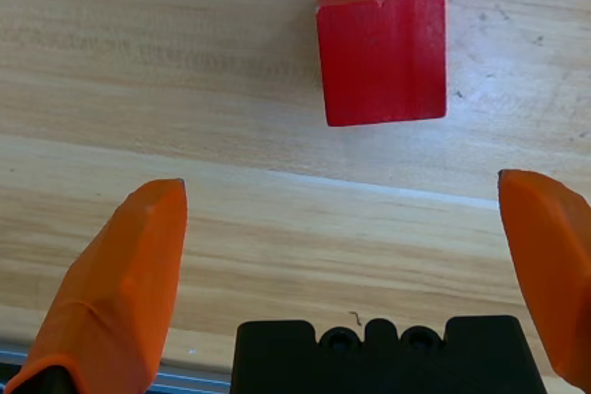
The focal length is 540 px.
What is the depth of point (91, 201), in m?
0.243
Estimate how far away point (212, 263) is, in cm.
25.2
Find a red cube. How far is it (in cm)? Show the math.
Position in the image: (380, 54)
Edges: (320, 60), (445, 50)
Size in pixels = sqrt((445 - 320)^2 + (60 - 50)^2) = 125 px
True size: about 4.0 cm
Distance from the camera = focal length * true size / size in pixels = 540 * 4.0 / 125 = 17.3 cm
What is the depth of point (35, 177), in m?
0.239
